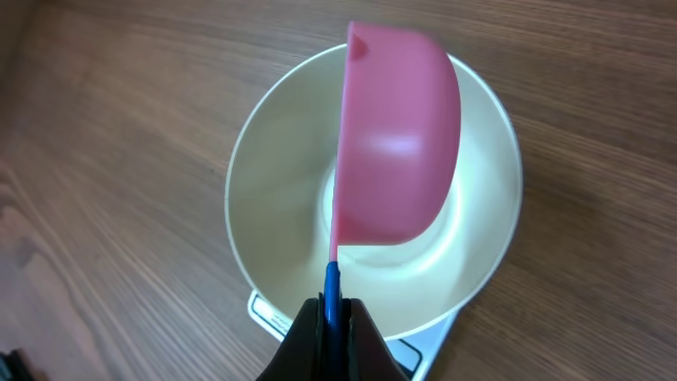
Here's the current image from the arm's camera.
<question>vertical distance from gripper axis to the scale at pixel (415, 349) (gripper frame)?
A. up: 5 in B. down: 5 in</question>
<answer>B</answer>
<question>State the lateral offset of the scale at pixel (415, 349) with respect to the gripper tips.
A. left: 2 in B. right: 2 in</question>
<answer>B</answer>
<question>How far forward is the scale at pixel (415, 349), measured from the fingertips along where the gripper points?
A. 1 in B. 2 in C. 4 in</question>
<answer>C</answer>
